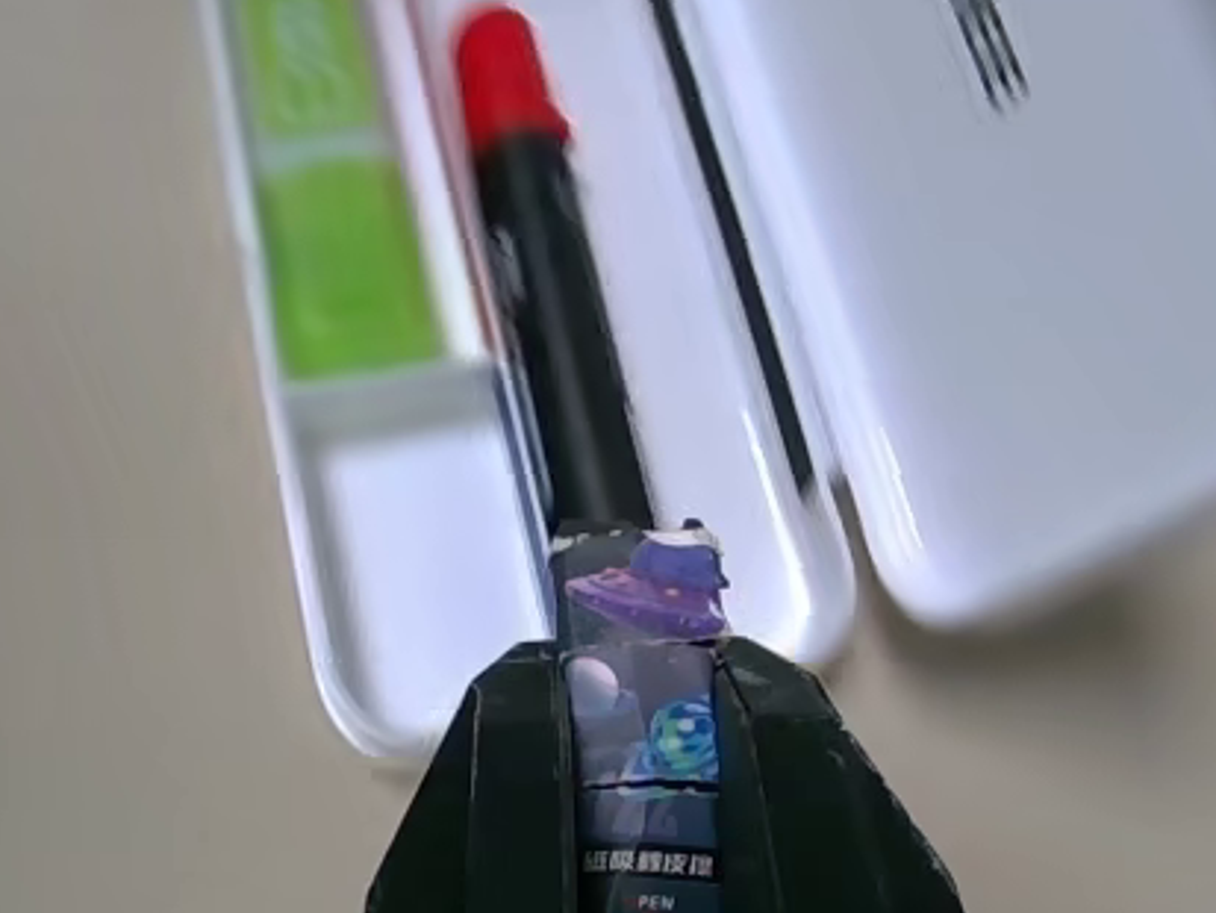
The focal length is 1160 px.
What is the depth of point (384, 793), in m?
0.184
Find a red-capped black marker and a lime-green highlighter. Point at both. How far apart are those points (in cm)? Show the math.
Red-capped black marker: pixel (516, 128), depth ≈ 20.4 cm
Lime-green highlighter: pixel (354, 307), depth ≈ 19.6 cm
Offset in the image plane ≈ 4.3 cm
Depth offset = 20.4 − 19.6 = 0.8 cm
Total distance = √(offset in the image plane² + depth offset²) = √(4.3² + 0.8²) = 4.4 cm
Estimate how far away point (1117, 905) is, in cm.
18.9
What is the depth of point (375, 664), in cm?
18.6
